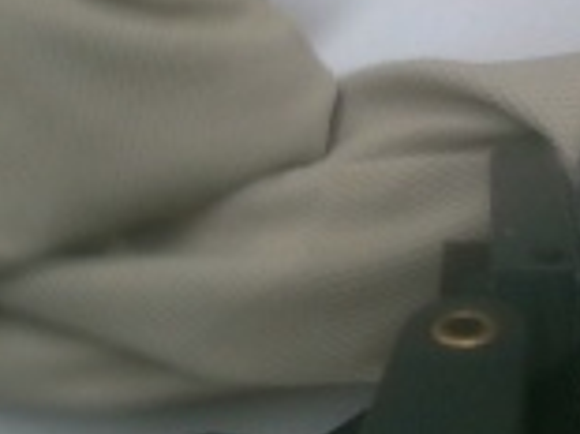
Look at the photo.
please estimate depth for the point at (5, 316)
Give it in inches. 5.2 inches
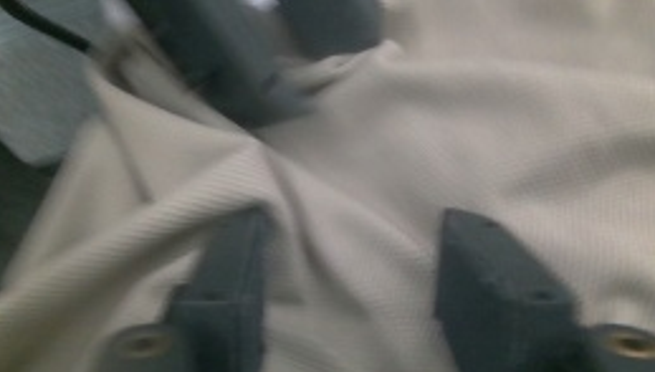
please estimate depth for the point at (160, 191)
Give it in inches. 4.2 inches
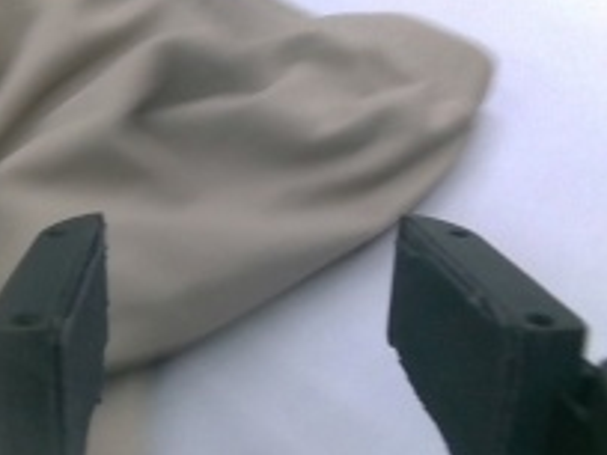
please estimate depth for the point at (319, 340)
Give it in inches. 6.7 inches
